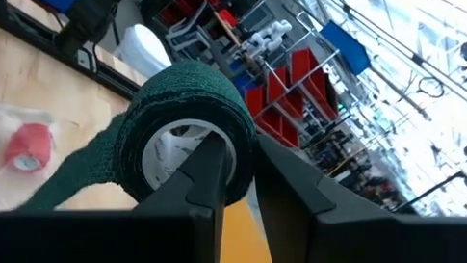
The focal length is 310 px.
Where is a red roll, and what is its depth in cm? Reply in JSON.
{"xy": [28, 147], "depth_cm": 41.1}
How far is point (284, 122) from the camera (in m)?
3.56
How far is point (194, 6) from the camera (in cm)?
438.9
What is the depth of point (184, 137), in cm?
10.0
